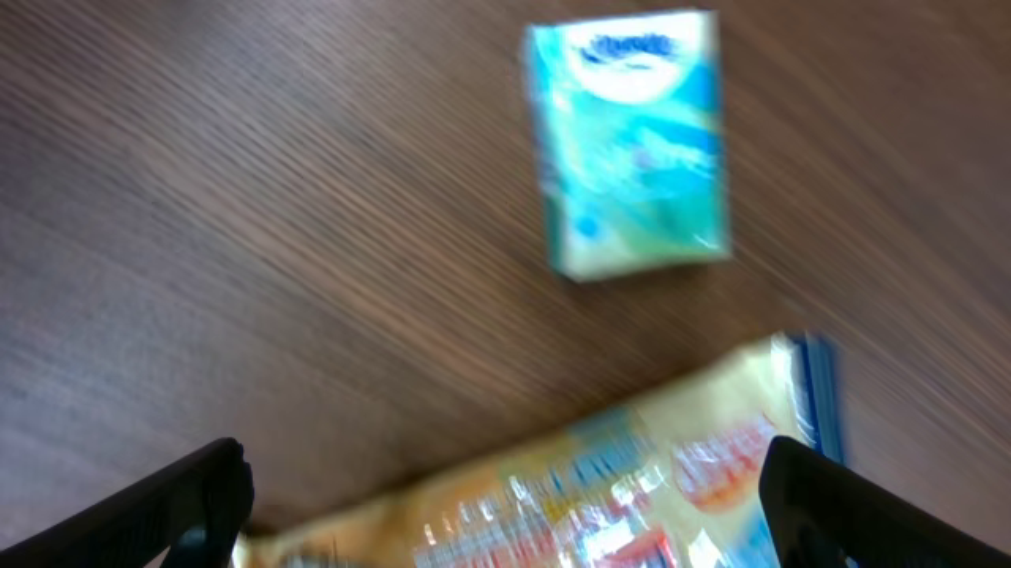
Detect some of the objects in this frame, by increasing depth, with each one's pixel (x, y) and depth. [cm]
1. light blue tissue pack: [627, 114], 14.9 cm
2. colorful plastic snack bag: [665, 477], 17.8 cm

